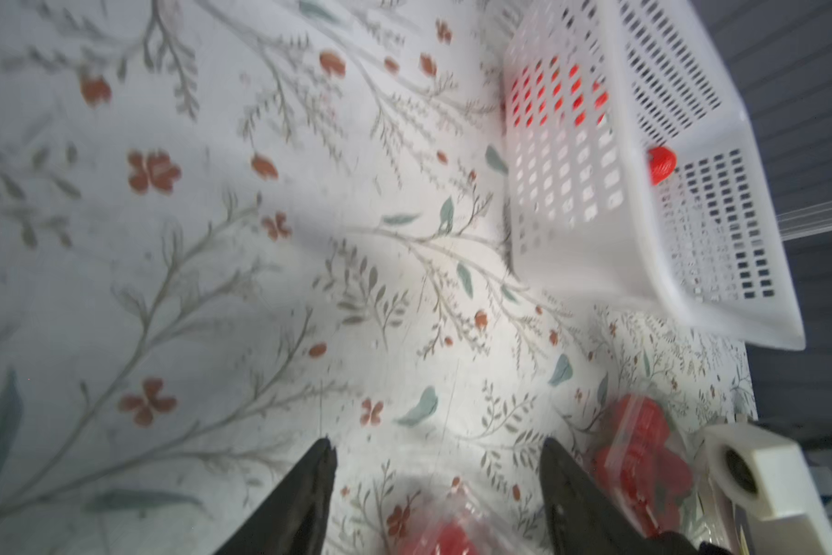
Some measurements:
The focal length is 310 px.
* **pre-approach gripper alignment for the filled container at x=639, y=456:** Right by 14.3 cm and down by 11.4 cm.
